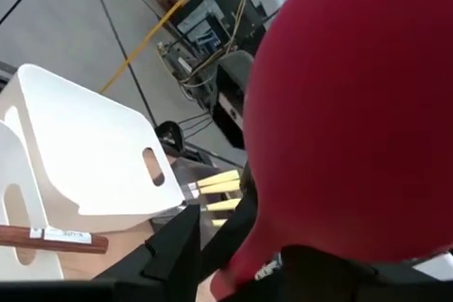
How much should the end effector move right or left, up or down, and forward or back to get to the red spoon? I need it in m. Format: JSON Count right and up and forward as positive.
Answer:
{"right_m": 0.016, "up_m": 0.046, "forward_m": -0.051}
